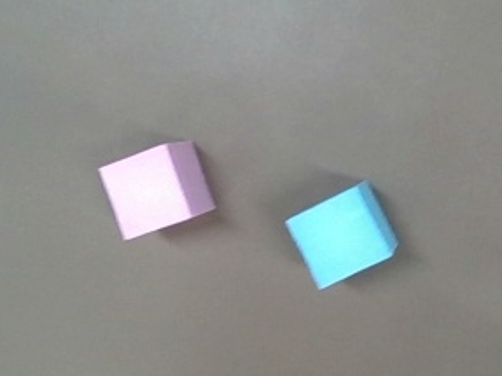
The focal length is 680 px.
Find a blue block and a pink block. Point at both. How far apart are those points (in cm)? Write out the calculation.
Blue block: pixel (341, 235), depth ~ 51.7 cm
Pink block: pixel (154, 186), depth ~ 53.7 cm
Difference across the image ~ 15.3 cm
Depth difference = 53.7 - 51.7 = 2.0 cm
Straight-line distance = sqrt(difference across the image**2 + depth difference**2) = sqrt(15.3**2 + 2.0**2) = 15.4 cm
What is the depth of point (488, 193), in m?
0.554
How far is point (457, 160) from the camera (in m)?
0.556
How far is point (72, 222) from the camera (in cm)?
61.4
